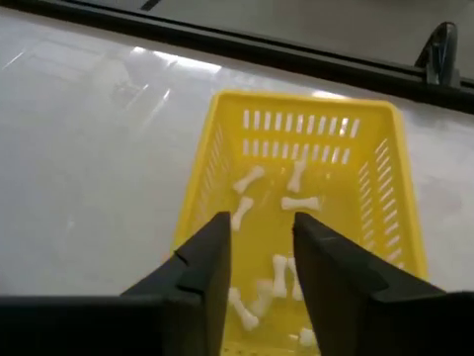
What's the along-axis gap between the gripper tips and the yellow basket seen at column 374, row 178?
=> 90 millimeters
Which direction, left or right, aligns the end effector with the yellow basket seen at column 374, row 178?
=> right
